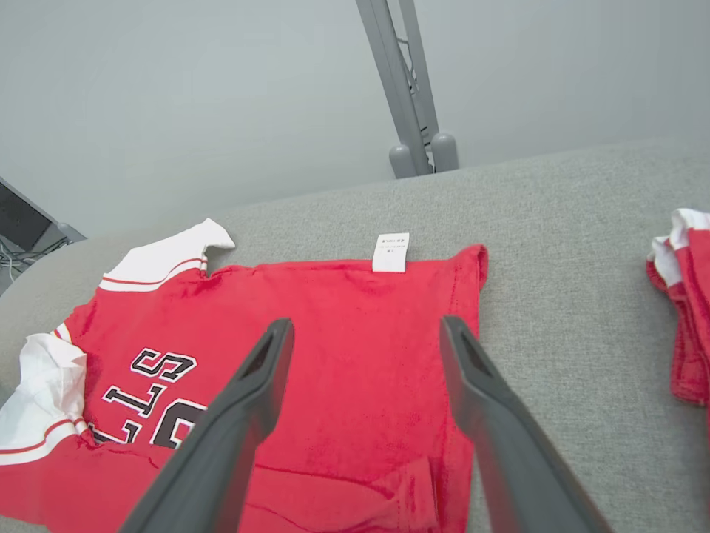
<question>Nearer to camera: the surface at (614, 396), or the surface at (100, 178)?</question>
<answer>I'd say the surface at (614, 396).</answer>
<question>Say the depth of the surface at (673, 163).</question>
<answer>I'd estimate 27.9 centimetres.</answer>
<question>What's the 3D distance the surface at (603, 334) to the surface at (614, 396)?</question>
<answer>Around 3.6 centimetres.</answer>
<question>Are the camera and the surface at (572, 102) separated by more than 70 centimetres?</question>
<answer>No.</answer>
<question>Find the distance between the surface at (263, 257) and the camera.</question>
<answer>Depth: 36.1 centimetres.</answer>
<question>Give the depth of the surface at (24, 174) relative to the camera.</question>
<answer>The depth is 86.6 centimetres.</answer>
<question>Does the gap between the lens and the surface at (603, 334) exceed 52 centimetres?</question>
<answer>No.</answer>
